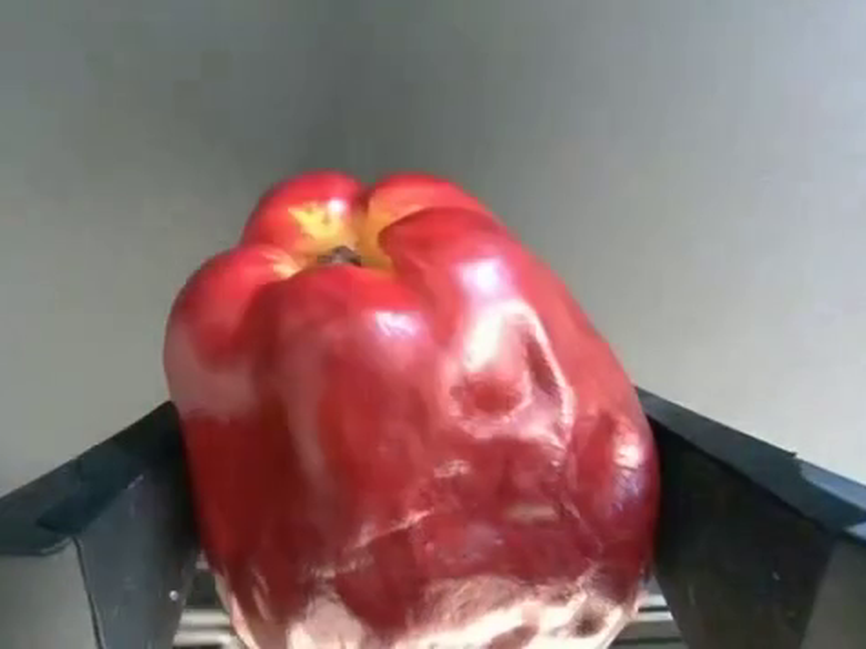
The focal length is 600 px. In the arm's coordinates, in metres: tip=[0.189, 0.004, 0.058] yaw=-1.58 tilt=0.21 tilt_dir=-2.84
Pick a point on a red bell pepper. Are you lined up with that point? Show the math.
Red bell pepper: pixel (412, 422)
Going straight down, the gripper lands at: (430, 422)
Gap right in the picture: about -0.008 m
Gap up in the picture: about 0.028 m
Picture right, in the arm's axes = (cos(yaw), sin(yaw)) = (cos(-1.58), sin(-1.58)) = (-0.009, -1.000)
Picture up, in the arm's axes = (-sin(yaw), cos(yaw)) = (1.000, -0.009)
Move = gap right * picture right + gap up * picture up = -0.008 * (-0.009, -1.000) + 0.028 * (1.000, -0.009) = (0.028, 0.008) m
Target = tip + move = (0.189, 0.004) + (0.028, 0.008) = (0.217, 0.012) m
Distance to move = sqrt(0.028^2 + 0.008^2) = 0.029 m
Lined up (within 0.02 m)? 0.029 >= 0.02, so no
